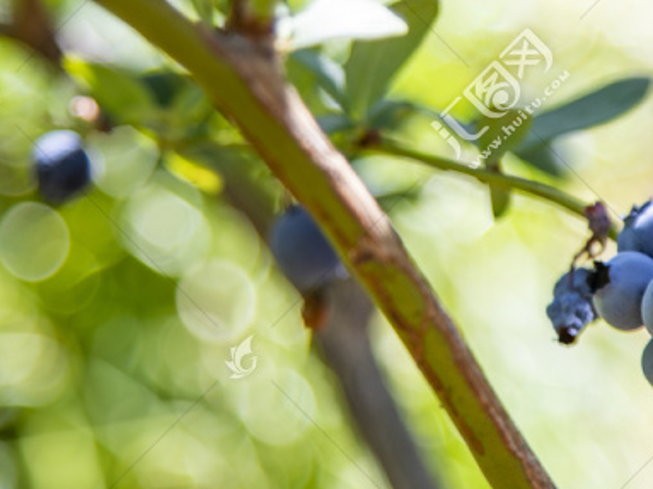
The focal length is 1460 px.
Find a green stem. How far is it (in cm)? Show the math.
Position in the image: (479, 174)
Endpoints: (362, 140), (589, 207)
Apparent size = √((589 − 362)² + (207 − 140)²) = 237 px
Actual size ≈ 4.2 cm
Depth = focal length × actual size ÷ apparent size = 1460 × 4.2 ÷ 237 = 25.9 cm
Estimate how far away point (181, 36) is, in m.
0.265
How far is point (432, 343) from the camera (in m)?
0.254
